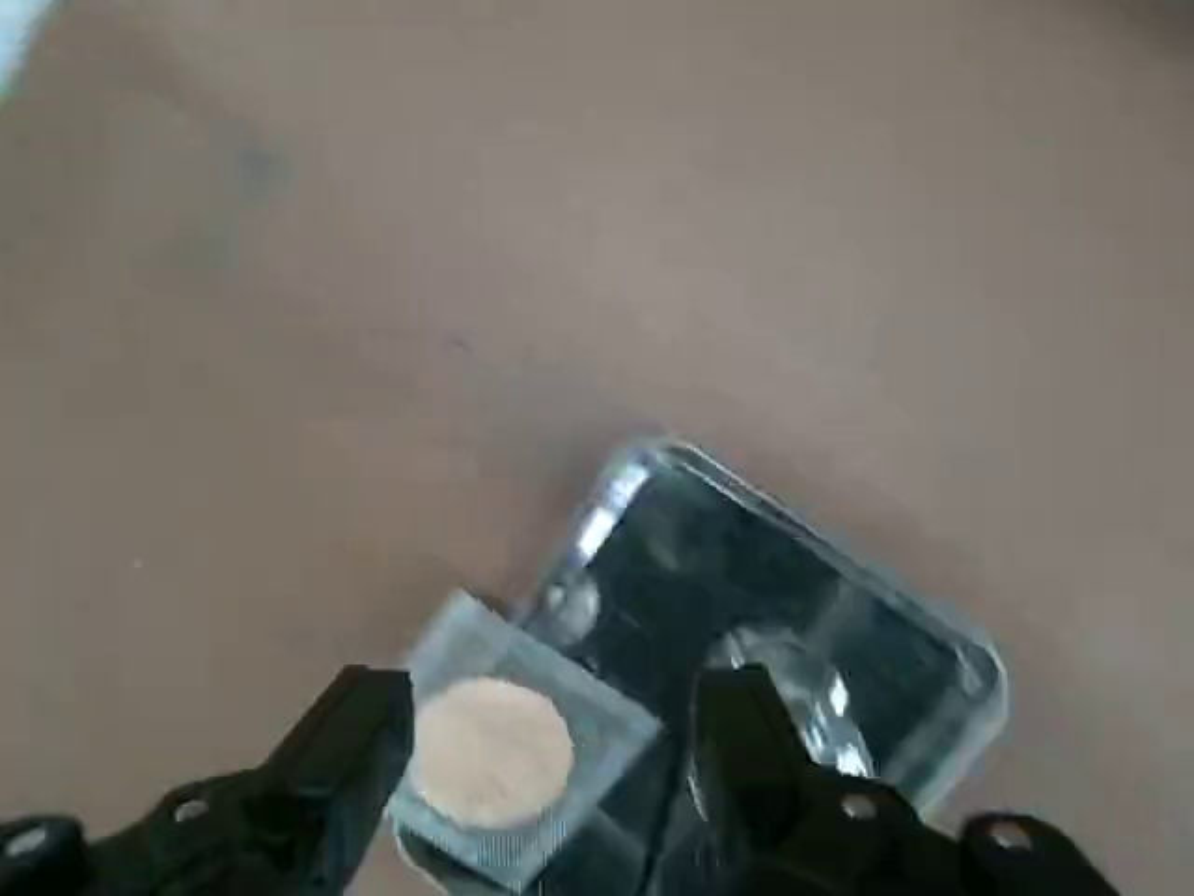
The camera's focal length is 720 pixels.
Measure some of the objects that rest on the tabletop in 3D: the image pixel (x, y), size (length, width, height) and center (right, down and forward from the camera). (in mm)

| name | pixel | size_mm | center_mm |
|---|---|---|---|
| clear plastic case | [674, 564] | [208, 123, 18] | [76, 93, 344] |

